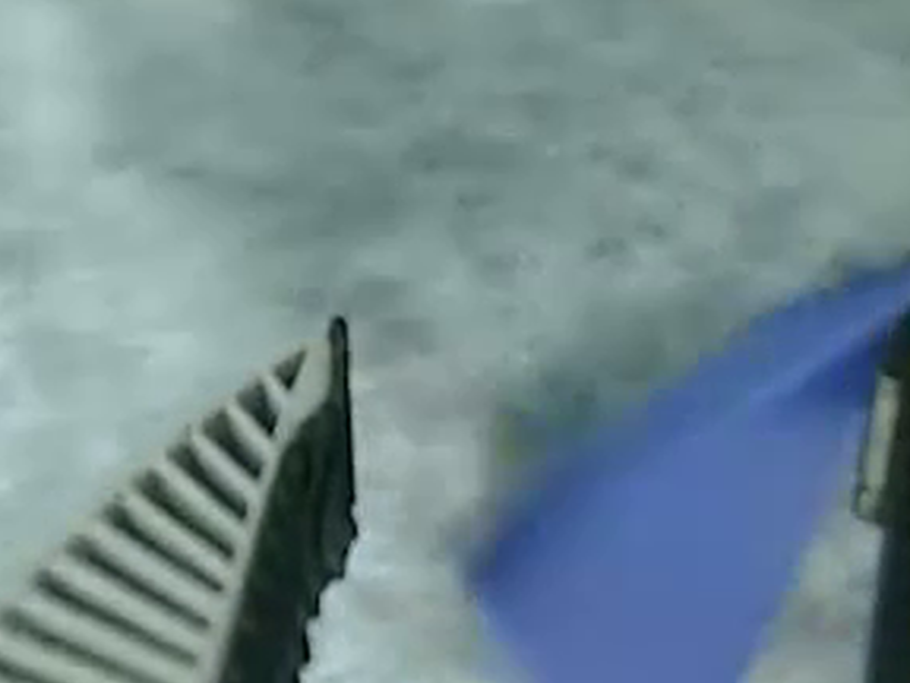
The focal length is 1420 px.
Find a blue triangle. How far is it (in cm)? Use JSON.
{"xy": [633, 580], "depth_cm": 12.8}
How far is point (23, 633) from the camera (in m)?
0.090
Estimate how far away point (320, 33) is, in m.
0.109
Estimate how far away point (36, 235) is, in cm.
11.6
